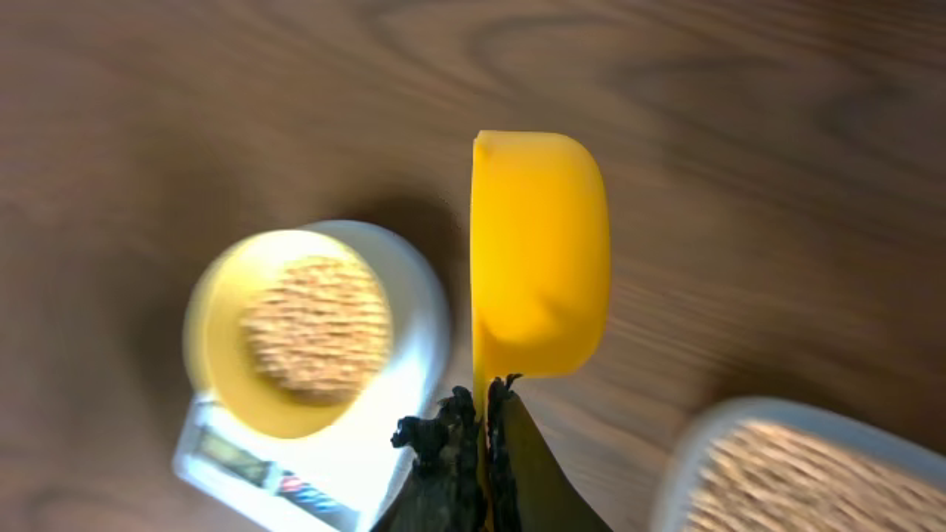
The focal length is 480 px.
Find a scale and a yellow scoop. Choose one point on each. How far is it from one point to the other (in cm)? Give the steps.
Scale: pixel (317, 482), depth ~ 32.4 cm
Yellow scoop: pixel (540, 238), depth ~ 10.2 cm
Difference across the image ~ 19.4 cm
Depth difference = 32.4 - 10.2 = 22.2 cm
Distance = sqrt(difference across the image**2 + depth difference**2) = sqrt(19.4**2 + 22.2**2) = 29.5 cm
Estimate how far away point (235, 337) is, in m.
0.30
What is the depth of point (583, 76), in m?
0.34
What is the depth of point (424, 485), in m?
0.07
